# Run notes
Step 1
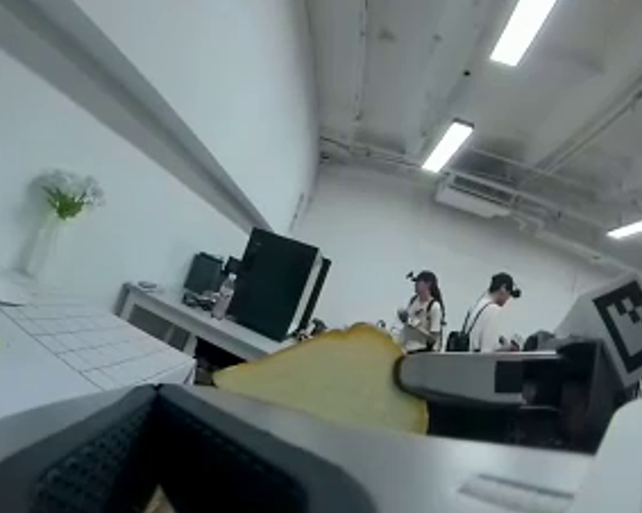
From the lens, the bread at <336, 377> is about 0.8 feet away.
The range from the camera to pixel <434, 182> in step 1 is 15.9 feet.
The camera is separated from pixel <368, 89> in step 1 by 11.4 feet.
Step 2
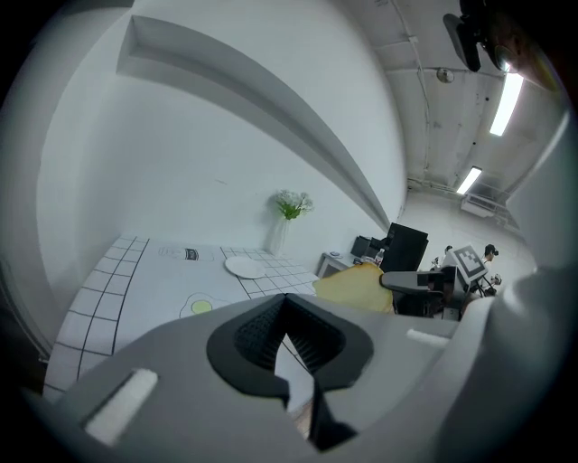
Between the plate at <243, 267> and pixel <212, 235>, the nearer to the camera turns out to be the plate at <243, 267>.
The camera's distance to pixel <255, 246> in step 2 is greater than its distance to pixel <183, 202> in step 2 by 0.9 feet.
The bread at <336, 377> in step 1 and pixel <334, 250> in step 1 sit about 14.9 feet from each other.
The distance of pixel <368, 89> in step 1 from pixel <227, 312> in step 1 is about 9.3 feet.
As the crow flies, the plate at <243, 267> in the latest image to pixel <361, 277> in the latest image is 1.3 feet.
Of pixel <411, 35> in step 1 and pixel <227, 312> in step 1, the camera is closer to pixel <227, 312> in step 1.
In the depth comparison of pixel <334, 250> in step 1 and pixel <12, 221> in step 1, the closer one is pixel <12, 221> in step 1.
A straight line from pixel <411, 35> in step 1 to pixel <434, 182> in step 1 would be 8.1 feet long.
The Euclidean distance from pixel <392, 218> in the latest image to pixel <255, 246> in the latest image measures 9.1 feet.
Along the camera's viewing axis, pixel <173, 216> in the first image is 5.2 feet out.
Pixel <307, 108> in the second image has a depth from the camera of 1.6 feet.
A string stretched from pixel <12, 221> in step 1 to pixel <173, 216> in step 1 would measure 3.0 feet.
